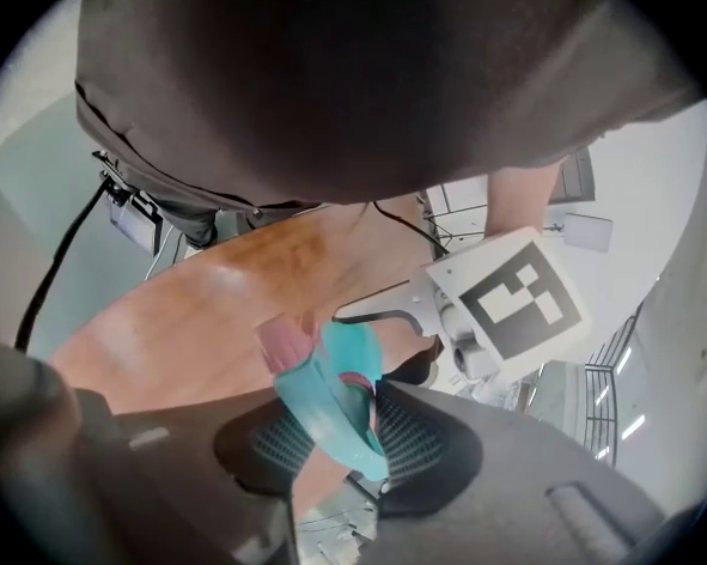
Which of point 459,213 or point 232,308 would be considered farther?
point 459,213

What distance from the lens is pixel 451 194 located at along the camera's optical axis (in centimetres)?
154.4

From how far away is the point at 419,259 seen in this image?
54.4 centimetres

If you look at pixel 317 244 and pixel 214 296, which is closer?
pixel 214 296

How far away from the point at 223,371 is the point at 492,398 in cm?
102.3

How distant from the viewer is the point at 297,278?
287 mm

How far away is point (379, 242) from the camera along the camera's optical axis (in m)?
0.423

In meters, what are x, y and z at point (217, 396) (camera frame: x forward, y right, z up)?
(0.193, -0.194, -0.161)

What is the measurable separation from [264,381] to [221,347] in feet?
0.281

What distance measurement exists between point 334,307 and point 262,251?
0.159m

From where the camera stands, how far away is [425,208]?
73.22 inches

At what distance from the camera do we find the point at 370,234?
40.2cm

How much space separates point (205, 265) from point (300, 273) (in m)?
0.143

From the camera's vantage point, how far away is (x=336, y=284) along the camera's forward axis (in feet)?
1.112

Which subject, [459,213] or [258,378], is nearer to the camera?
[258,378]

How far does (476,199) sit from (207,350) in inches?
77.61

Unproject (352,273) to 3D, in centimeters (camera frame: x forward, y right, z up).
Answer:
(36.4, -0.2, 1.8)

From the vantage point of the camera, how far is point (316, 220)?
0.312m

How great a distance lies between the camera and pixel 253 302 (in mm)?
240

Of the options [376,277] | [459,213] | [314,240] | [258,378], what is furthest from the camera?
[459,213]

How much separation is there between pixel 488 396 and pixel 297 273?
3.189ft

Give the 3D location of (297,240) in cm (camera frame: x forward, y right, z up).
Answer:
(28.7, -9.2, 7.0)

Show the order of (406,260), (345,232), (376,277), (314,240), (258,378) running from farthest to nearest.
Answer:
1. (406,260)
2. (376,277)
3. (345,232)
4. (314,240)
5. (258,378)
